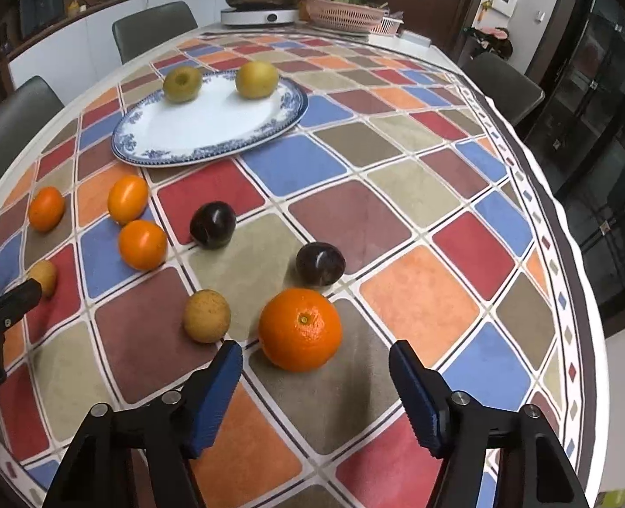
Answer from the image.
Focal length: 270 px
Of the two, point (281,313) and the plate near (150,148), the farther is the plate near (150,148).
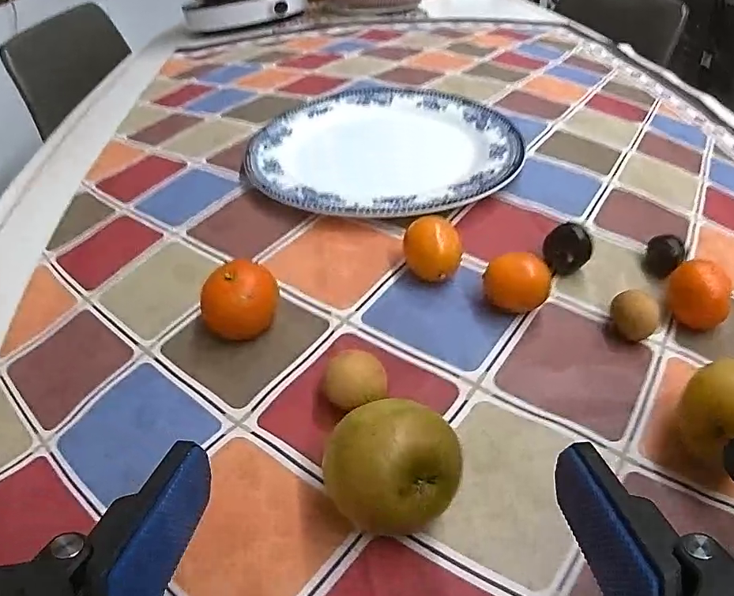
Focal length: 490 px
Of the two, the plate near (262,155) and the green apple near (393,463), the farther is the plate.
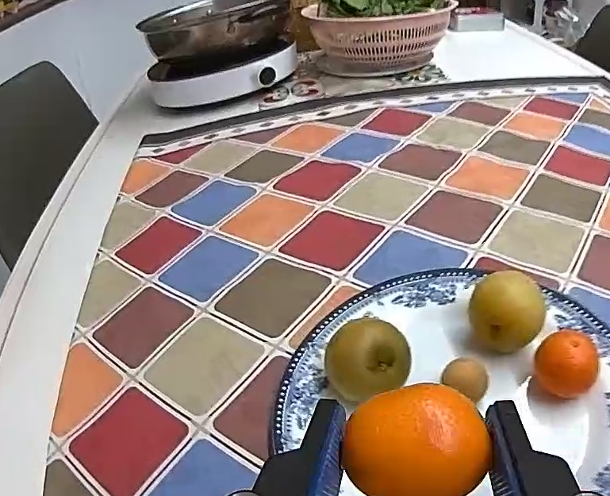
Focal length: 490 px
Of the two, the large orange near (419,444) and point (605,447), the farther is point (605,447).
